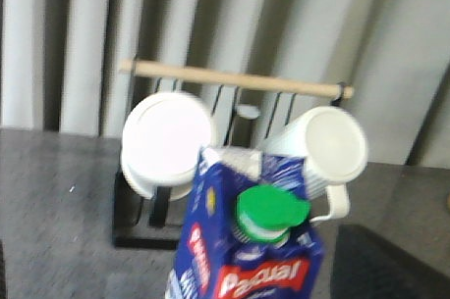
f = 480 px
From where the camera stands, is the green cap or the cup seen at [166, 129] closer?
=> green cap
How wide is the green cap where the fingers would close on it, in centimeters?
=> 3.2
